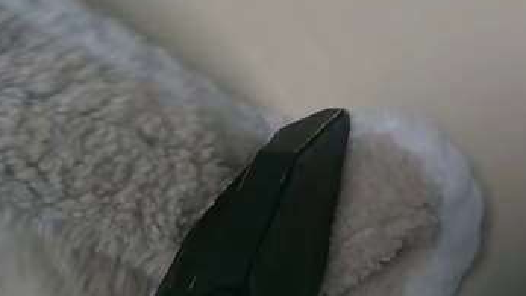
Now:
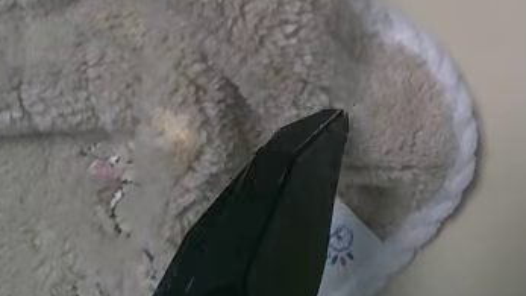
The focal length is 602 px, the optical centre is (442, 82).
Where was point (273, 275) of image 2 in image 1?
on the gripper
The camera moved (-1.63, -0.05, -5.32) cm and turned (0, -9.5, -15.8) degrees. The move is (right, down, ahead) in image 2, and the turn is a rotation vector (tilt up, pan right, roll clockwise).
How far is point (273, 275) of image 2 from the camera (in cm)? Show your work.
Match in image 1: it moves with the camera, so can't triangulate
Estimated depth ≈ 8.7 cm
